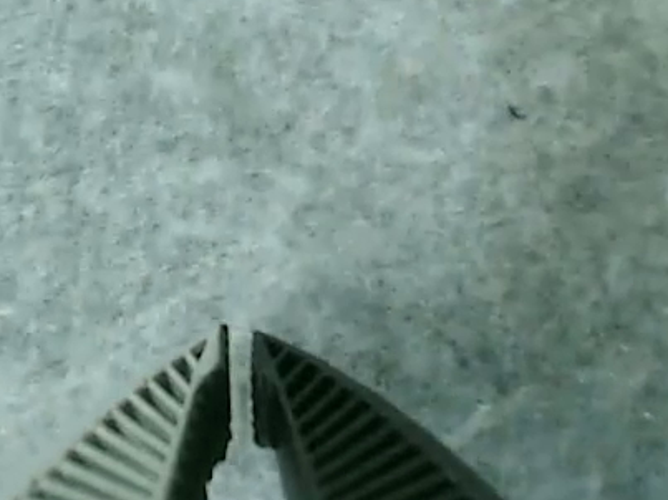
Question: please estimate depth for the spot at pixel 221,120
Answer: 15.8 centimeters

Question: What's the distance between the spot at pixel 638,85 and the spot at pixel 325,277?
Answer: 7.4 centimeters

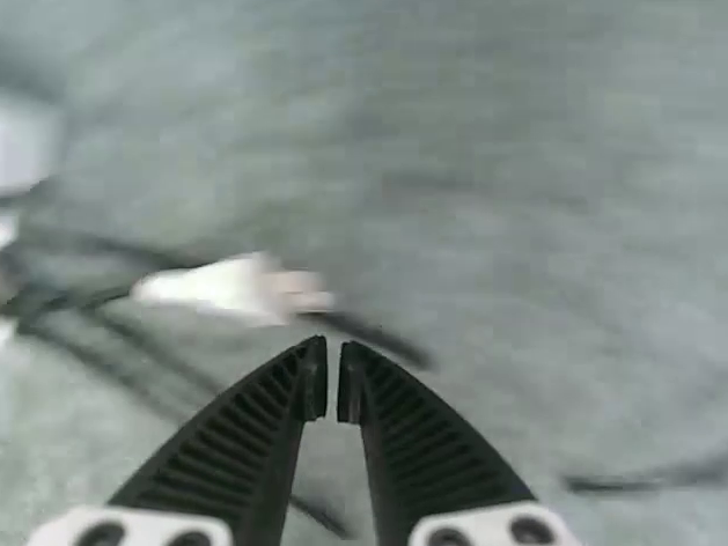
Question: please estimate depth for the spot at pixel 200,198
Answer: 15.7 centimeters

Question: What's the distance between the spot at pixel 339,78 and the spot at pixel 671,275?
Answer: 11.7 centimeters

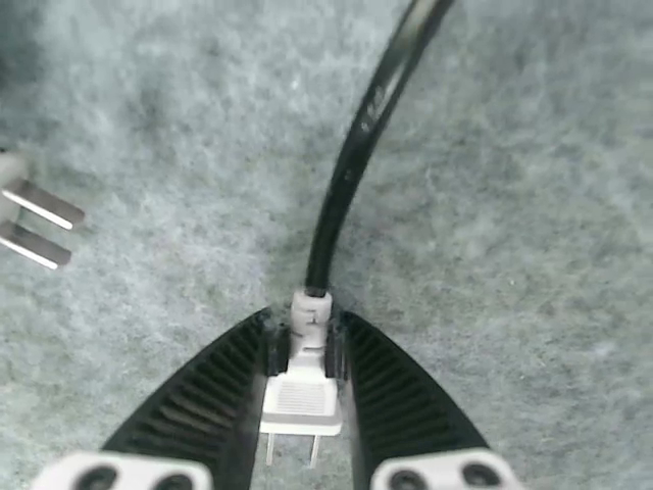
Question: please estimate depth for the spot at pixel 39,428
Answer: 14.5 centimeters

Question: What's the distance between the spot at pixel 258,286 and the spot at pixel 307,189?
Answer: 2.9 centimeters

